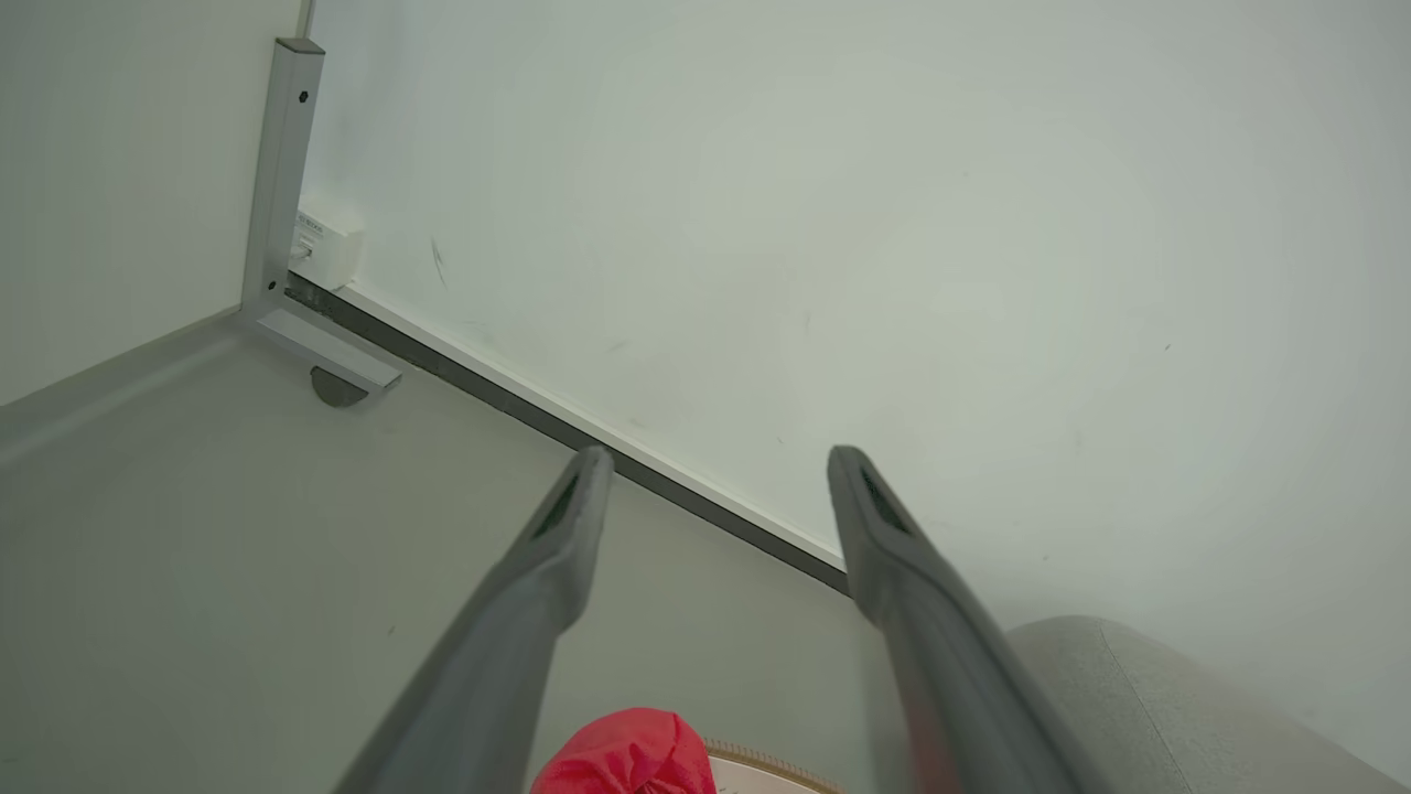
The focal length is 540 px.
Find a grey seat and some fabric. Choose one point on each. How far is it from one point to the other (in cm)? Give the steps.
Grey seat: at (1177, 735), depth ≈ 48.7 cm
Fabric: at (634, 753), depth ≈ 37.9 cm
Offset across the image ≈ 50.6 cm
Depth offset = 48.7 - 37.9 = 10.8 cm
Distance = √(offset across the image² + depth offset²) = √(50.6² + 10.8²) = 51.7 cm
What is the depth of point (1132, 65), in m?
0.532
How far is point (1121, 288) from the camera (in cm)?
64.1
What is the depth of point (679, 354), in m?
0.753
